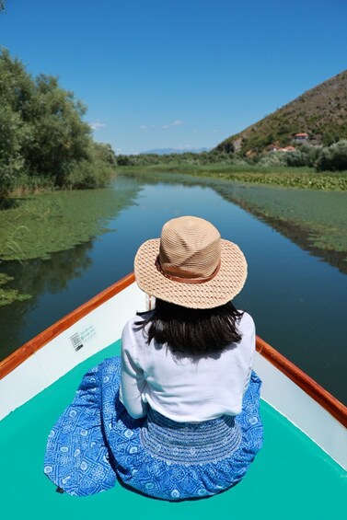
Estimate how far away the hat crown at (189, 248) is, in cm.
112.2
